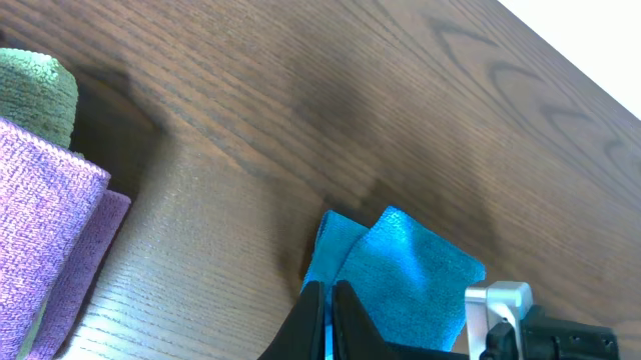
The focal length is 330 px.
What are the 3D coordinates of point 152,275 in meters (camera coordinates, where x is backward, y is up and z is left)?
(-0.231, -0.068, 0.122)

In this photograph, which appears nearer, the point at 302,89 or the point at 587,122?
the point at 302,89

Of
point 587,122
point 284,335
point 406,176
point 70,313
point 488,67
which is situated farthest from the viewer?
point 587,122

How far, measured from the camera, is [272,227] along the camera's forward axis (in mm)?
268

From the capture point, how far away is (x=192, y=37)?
0.263m

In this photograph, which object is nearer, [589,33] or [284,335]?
[284,335]

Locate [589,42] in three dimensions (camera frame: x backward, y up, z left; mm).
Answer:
(-439, 189, -363)

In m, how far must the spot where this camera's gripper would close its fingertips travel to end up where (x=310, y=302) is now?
0.018

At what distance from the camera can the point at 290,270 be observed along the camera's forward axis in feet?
0.886

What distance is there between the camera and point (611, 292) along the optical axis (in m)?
0.427

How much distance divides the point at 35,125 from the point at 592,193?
0.586 m

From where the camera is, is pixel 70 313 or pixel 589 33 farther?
pixel 589 33

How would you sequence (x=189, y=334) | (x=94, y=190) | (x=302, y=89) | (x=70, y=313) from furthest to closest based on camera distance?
(x=302, y=89)
(x=189, y=334)
(x=70, y=313)
(x=94, y=190)

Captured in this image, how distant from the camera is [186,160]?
0.819 ft

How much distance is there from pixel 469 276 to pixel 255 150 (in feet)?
0.681

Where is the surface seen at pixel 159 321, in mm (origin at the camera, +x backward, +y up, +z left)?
(-229, -100, 116)

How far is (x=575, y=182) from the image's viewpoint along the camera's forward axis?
429 millimetres

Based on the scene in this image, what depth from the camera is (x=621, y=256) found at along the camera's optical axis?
44.6cm

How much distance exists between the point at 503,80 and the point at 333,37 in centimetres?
23.1

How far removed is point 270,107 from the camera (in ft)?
0.922

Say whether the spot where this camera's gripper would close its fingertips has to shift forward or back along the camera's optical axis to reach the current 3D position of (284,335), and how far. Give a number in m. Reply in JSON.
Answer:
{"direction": "back", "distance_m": 0.031}

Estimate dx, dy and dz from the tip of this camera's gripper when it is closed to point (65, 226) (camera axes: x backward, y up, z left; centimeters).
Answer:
(-4.9, 1.3, 11.5)

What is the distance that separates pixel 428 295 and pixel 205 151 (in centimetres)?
21.1

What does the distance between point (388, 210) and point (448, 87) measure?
19.0 centimetres

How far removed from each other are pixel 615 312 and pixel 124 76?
61.9cm

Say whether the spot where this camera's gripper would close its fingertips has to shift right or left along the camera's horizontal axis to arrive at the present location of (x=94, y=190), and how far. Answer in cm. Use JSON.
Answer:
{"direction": "left", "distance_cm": 10.8}

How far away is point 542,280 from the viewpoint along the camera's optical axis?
1.251 ft
